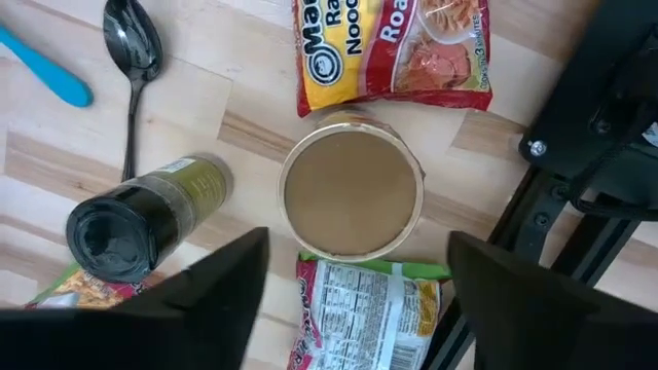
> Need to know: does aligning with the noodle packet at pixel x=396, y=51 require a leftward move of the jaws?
No
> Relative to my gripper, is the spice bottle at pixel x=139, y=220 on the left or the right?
Should be left.
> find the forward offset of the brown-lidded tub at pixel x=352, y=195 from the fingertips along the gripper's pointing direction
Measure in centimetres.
Roughly 3.0cm ahead of the tips.
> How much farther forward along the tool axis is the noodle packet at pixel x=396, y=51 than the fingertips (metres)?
0.098m ahead.
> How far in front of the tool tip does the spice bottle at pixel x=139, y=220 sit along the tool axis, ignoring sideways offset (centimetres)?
Still 3.8cm.
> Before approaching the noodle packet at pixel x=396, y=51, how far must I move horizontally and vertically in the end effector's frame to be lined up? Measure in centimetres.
Move 2.5cm right and 6.1cm up.
